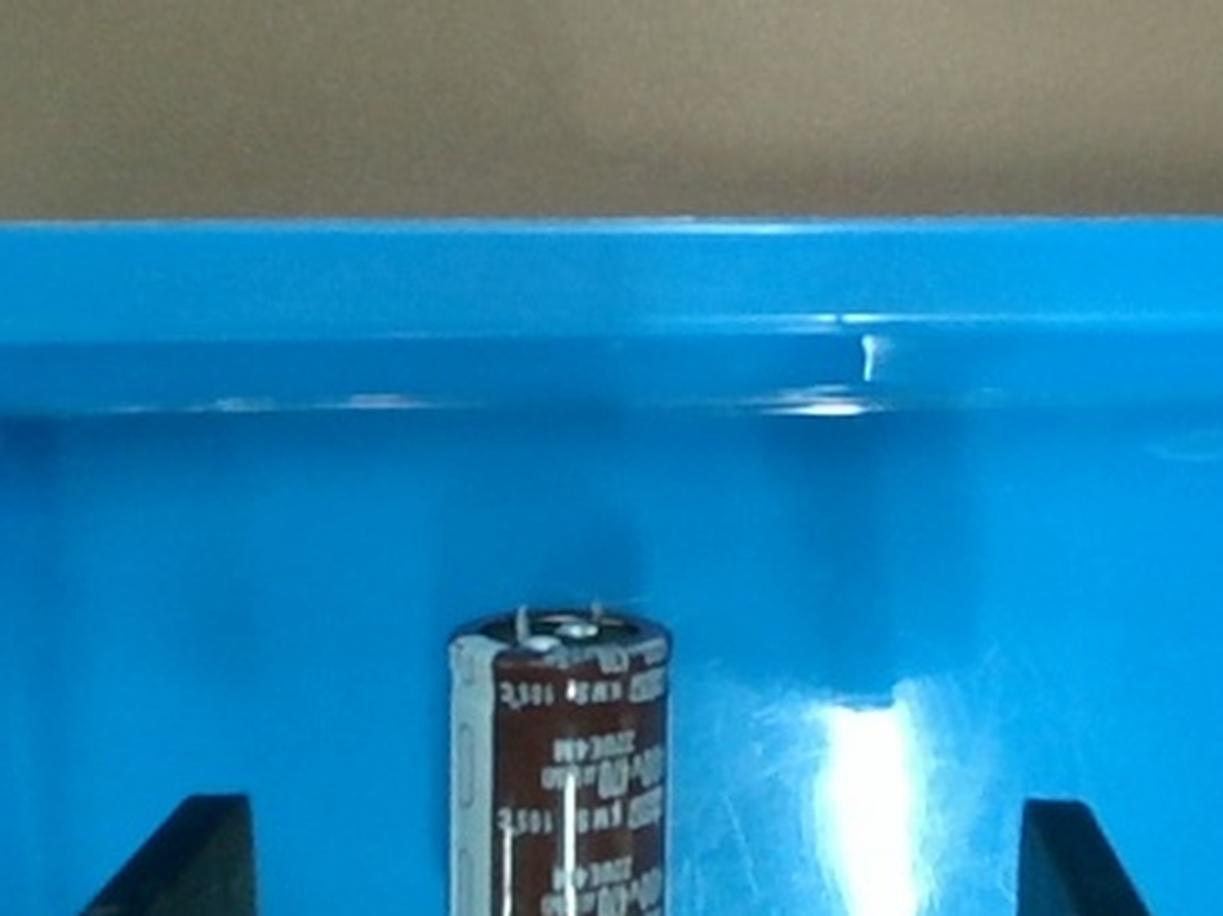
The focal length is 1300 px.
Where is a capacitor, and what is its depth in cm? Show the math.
Location: (559, 807)
Endpoints: (452, 809), (666, 809)
Size in the image = 666 − 452 = 214 px
Physical size ≈ 2.8 cm
Depth = focal length × physical size / size in the image = 1300 × 2.8 / 214 = 17.0 cm
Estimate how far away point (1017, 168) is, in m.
0.196
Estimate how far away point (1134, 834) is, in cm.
19.8
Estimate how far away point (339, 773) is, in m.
0.188
